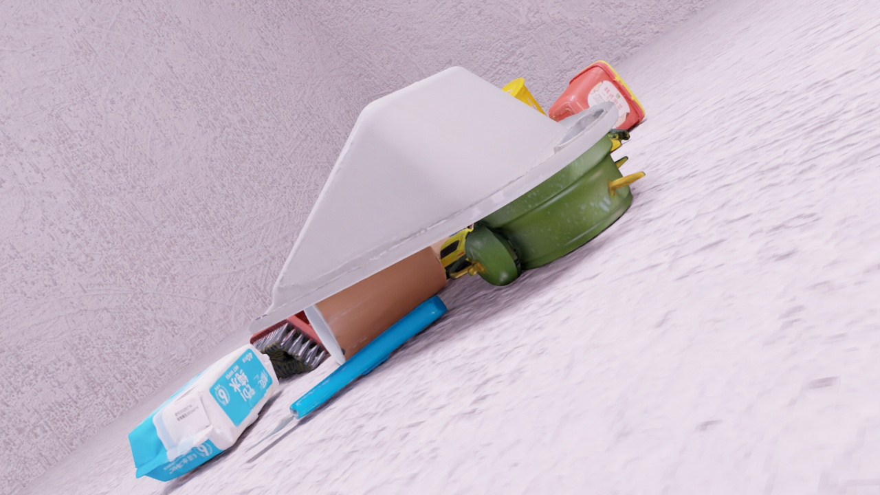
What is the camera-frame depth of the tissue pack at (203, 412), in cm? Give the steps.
Opposite edges: (135, 476), (271, 362)
Actual size parallel to the image plane: about 16.5 cm
Size in pixels = sqrt((271 - 135)^2 + (476 - 362)^2) = 177 px
Focal length: about 630 px
Depth = focal length * actual size / size in pixels = 630 * 16.5 / 177 = 58.7 cm
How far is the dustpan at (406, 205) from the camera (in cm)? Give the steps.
Opposite edges: (273, 287), (618, 110)
Actual size parallel to the image plane: about 29.9 cm
Size in pixels = sqrt((618 - 273)^2 + (287 - 110)^2) = 388 px
Depth = focal length * actual size / size in pixels = 630 * 29.9 / 388 = 48.5 cm
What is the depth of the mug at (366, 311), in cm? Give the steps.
Opposite edges: (319, 337), (445, 274)
Actual size parallel to the image plane: about 13.1 cm
Size in pixels = sqrt((445 - 319)^2 + (337 - 274)^2) = 141 px
Depth = focal length * actual size / size in pixels = 630 * 13.1 / 141 = 58.5 cm
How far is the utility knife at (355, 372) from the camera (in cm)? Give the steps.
Opposite edges: (250, 449), (442, 301)
Actual size parallel to the image plane: about 18.4 cm
Size in pixels = sqrt((442 - 250)^2 + (449 - 301)^2) = 242 px
Depth = focal length * actual size / size in pixels = 630 * 18.4 / 242 = 47.9 cm
